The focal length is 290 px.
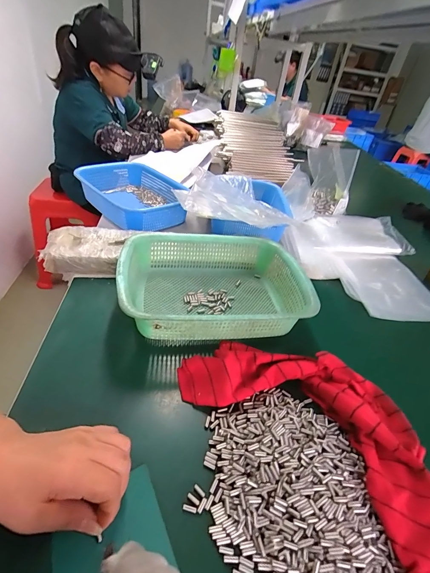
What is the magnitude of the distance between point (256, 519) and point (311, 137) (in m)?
1.547

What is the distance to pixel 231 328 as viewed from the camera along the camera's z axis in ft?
1.392

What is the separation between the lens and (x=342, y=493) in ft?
0.959

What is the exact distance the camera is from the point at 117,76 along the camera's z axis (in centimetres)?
98.4

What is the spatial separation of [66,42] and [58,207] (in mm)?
600

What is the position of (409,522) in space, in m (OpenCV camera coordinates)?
(0.181, 0.219, 0.273)

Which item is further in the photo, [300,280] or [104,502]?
[300,280]

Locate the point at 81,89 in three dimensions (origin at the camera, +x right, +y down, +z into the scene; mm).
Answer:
(-451, -668, 998)

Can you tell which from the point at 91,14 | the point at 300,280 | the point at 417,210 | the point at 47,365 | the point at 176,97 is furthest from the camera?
the point at 176,97

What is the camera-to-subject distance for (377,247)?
747 millimetres

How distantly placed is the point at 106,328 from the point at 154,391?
119 mm

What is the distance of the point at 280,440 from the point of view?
0.332 metres

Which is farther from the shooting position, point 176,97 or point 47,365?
point 176,97

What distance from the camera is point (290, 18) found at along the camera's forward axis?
80.9 cm

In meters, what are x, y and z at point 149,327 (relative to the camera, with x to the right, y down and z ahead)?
(-0.090, 0.056, 0.404)

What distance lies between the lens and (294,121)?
4.729ft

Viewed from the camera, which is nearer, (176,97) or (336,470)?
(336,470)

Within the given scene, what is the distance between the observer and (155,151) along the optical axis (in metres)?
1.111

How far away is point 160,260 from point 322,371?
1.088 ft

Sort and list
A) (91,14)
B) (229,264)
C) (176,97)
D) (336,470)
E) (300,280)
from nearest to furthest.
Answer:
(336,470), (300,280), (229,264), (91,14), (176,97)

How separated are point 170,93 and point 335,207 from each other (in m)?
1.465

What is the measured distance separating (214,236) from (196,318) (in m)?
0.220

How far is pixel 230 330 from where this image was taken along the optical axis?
430 mm
